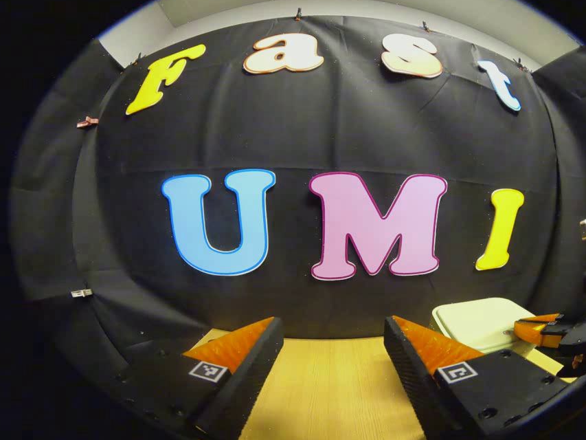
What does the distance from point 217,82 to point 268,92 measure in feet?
0.554

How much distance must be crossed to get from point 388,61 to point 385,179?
401 mm

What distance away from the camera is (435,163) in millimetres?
448

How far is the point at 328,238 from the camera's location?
517 mm

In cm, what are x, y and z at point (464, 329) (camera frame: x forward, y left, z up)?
(24.4, -28.2, -21.7)

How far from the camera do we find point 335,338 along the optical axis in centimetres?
61.5

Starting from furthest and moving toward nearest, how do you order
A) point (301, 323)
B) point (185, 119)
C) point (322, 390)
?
point (301, 323) → point (185, 119) → point (322, 390)

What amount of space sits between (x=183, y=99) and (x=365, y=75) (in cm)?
51.7

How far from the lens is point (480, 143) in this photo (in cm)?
40.8

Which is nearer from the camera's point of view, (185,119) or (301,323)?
(185,119)

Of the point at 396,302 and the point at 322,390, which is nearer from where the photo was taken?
the point at 322,390

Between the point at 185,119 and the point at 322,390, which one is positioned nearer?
the point at 322,390

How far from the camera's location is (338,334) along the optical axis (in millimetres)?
601

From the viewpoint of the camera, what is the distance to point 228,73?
1.559ft

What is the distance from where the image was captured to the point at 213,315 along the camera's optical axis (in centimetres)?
64.3

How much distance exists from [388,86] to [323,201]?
393mm

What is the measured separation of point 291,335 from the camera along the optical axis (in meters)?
0.630

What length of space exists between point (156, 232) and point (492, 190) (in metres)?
0.992

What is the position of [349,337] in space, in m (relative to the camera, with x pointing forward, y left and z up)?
(0.603, -0.166, -0.436)

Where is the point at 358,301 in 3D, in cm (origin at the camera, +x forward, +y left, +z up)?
(55.6, -17.5, -26.0)

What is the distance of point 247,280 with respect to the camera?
580mm

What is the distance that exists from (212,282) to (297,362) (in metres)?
0.376

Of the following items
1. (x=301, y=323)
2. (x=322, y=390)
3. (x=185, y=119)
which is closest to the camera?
(x=322, y=390)
